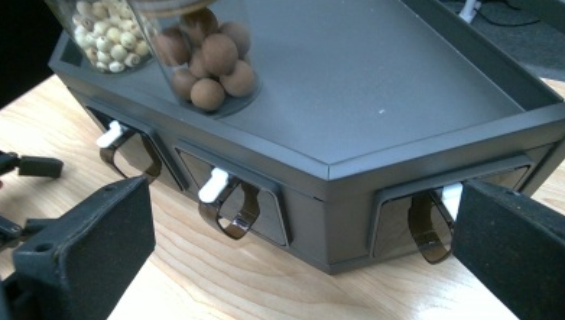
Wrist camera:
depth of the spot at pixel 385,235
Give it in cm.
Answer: 19.1
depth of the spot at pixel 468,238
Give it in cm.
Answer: 8.6
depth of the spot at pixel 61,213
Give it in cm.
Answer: 32.5
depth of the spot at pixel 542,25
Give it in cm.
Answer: 151.7
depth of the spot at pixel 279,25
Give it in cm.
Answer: 27.2
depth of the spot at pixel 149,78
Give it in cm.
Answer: 24.6
